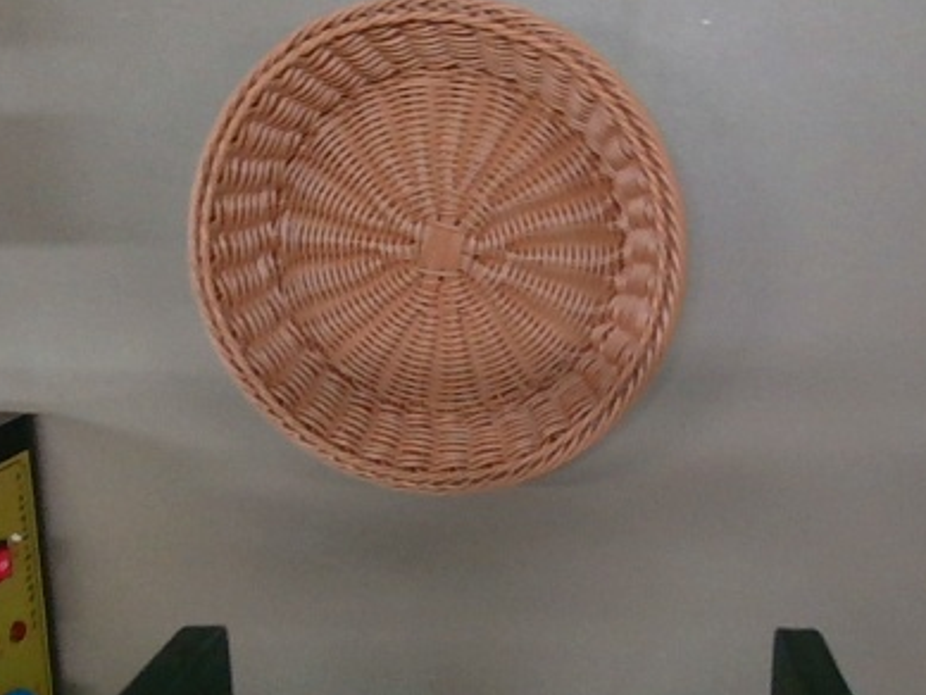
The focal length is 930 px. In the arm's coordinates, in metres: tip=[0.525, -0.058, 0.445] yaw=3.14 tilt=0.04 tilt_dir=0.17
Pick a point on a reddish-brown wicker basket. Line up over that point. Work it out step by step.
Reddish-brown wicker basket: at (439, 236)
Going straight down, the gripper lands at: (580, 313)
Gap right in the image ~ -0.089 m
Gap up in the image ~ 0.050 m
Image right, in the arm's axes = (cos(yaw), sin(yaw)) = (cos(3.14), sin(3.14)) = (-1.000, 0.002)
Image up, in the arm's axes = (-sin(yaw), cos(yaw)) = (-0.002, -1.000)
Move = gap right * image right + gap up * image up = -0.089 * (-1.000, 0.002) + 0.050 * (-0.002, -1.000) = (0.089, -0.050) m
Goal = tip + move = (0.525, -0.058) + (0.089, -0.050) = (0.614, -0.108) m
Distance to move = sqrt(0.089**2 + (-0.050)**2) = 0.102 m
Already lined up (within 0.02 m)? 0.102 >= 0.02, so no
